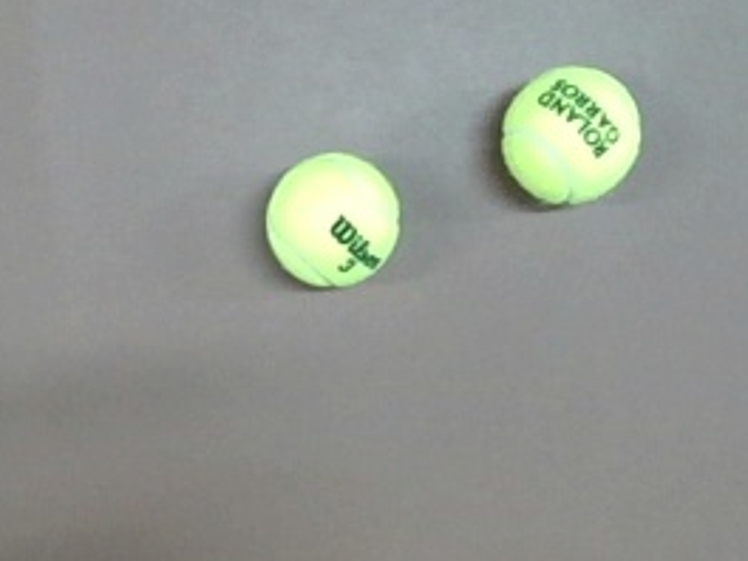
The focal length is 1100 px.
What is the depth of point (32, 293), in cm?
61.0
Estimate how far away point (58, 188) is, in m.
0.597
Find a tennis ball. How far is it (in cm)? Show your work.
Position in the image: (570, 123)
Endpoints: (502, 136), (638, 136)
Size in the image = 638 − 502 = 136 px
True size ≈ 6.6 cm
Distance from the camera = focal length × true size / size in the image = 1100 × 6.6 / 136 = 53.4 cm
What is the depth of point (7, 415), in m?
0.624
